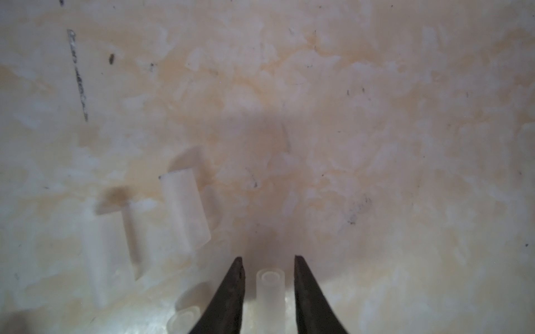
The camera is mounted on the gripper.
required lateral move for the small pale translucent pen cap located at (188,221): left
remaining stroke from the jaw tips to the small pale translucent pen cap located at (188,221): 1.2 centimeters
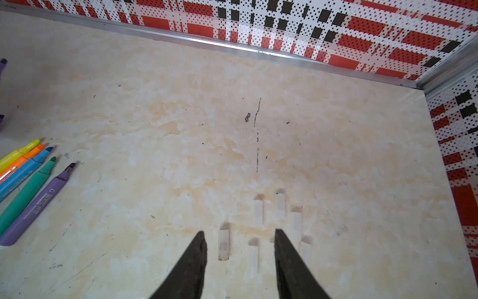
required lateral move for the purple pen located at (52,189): left
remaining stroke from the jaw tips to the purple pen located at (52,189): 13.7 centimeters
